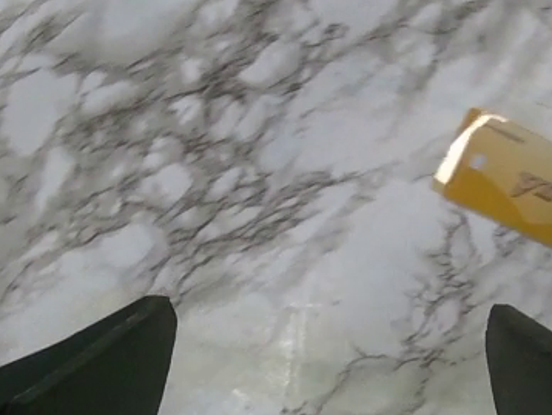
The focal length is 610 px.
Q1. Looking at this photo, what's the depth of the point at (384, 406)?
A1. 32.0 centimeters

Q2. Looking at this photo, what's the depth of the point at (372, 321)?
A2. 33.0 centimeters

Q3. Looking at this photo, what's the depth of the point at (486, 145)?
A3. 33.3 centimeters

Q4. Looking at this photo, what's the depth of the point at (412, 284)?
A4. 32.9 centimeters

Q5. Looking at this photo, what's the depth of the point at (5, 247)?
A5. 37.7 centimeters

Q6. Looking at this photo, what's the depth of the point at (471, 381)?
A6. 31.4 centimeters

